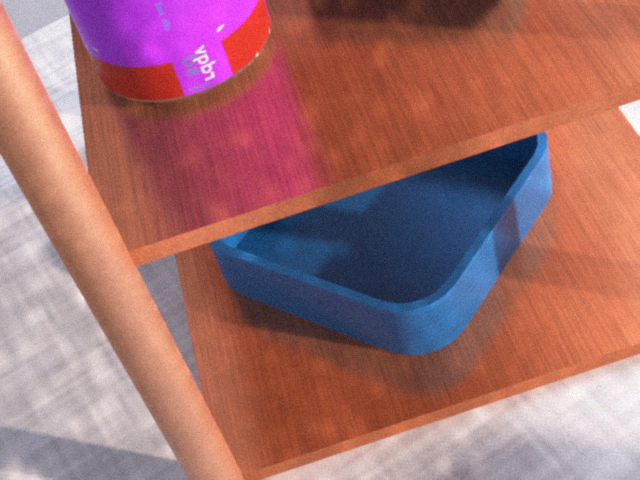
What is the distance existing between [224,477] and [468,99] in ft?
0.625

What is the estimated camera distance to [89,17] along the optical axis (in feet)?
1.333

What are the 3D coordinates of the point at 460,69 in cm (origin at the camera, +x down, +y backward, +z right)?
(-6.3, -40.6, 5.2)

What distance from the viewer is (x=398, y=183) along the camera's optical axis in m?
0.581

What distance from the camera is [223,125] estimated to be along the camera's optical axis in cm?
41.5

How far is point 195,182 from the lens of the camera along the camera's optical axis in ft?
1.299

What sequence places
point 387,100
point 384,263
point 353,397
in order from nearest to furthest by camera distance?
point 387,100
point 353,397
point 384,263

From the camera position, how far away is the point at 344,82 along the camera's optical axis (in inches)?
16.40

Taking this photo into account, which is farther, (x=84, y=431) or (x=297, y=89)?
(x=84, y=431)

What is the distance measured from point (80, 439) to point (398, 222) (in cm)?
19.0

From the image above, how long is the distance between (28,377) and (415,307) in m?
0.209

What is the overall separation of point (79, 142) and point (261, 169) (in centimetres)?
32.3

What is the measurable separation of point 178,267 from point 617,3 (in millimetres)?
270

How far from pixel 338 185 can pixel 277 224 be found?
0.203m

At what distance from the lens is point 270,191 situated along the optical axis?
38.4 centimetres

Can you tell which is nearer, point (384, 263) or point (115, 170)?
point (115, 170)

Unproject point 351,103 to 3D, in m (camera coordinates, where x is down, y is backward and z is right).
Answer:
(-0.051, -0.407, 0.012)

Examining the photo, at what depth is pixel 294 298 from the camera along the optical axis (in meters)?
0.525

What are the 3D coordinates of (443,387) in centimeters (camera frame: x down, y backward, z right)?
(6.6, -48.9, 5.5)

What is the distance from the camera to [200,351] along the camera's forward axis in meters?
0.535

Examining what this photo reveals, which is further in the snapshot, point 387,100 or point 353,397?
point 353,397

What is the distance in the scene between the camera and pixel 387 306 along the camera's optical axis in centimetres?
48.6

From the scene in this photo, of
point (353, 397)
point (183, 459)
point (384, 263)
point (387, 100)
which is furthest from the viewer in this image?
point (384, 263)
